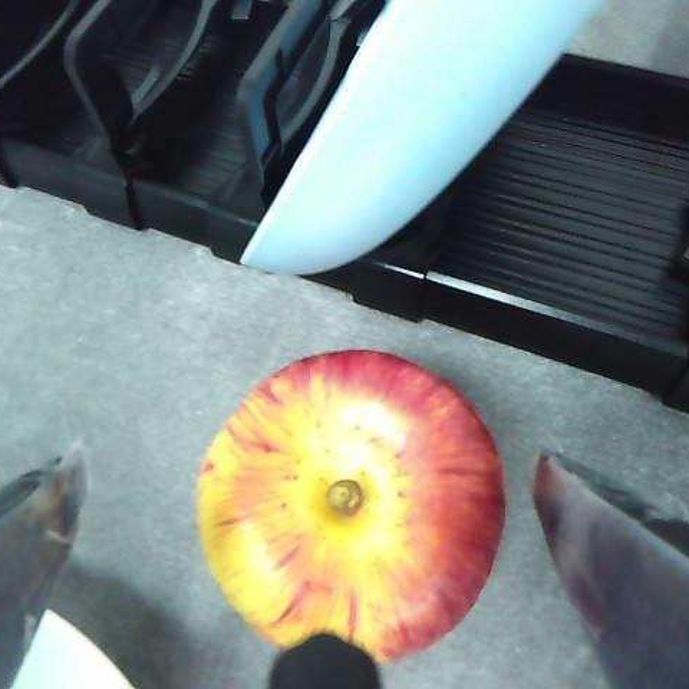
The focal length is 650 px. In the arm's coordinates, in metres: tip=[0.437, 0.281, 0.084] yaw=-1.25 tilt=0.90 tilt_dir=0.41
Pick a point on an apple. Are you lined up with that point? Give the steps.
Apple: at (349, 495)
Going straight down, the gripper lands at: (313, 467)
Error right in the picture: about 0.008 m
Error up in the picture: about -0.006 m
Picture right, in the arm's axes = (cos(yaw), sin(yaw)) = (cos(-1.25), sin(-1.25)) = (0.315, -0.949)
Picture up, in the arm's axes = (-sin(yaw), cos(yaw)) = (0.949, 0.315)
Move = error right * picture right + error up * picture up = 0.008 * (0.315, -0.949) + (-0.006) * (0.949, 0.315) = (-0.003, -0.009) m
New position = tip + move = (0.437, 0.281) + (-0.003, -0.009) = (0.434, 0.272) m
Distance to move = sqrt((-0.003)^2 + (-0.009)^2) = 0.009 m
Lined up (within 0.02 m)? 0.009 < 0.02, so yes
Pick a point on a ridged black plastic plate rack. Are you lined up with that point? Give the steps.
Ridged black plastic plate rack: at (561, 274)
Going straight down, the gripper lands at: (313, 467)
Error right in the picture: about 0.076 m
Error up in the picture: about 0.081 m
Picture right, in the arm's axes = (cos(yaw), sin(yaw)) = (cos(-1.25), sin(-1.25)) = (0.315, -0.949)
Picture up, in the arm's axes = (-sin(yaw), cos(yaw)) = (0.949, 0.315)
Move = error right * picture right + error up * picture up = 0.076 * (0.315, -0.949) + 0.081 * (0.949, 0.315) = (0.101, -0.047) m
New position = tip + move = (0.437, 0.281) + (0.101, -0.047) = (0.538, 0.234) m
Distance to move = sqrt(0.101^2 + (-0.047)^2) = 0.111 m
Lined up (within 0.02 m)? 0.111 >= 0.02, so no
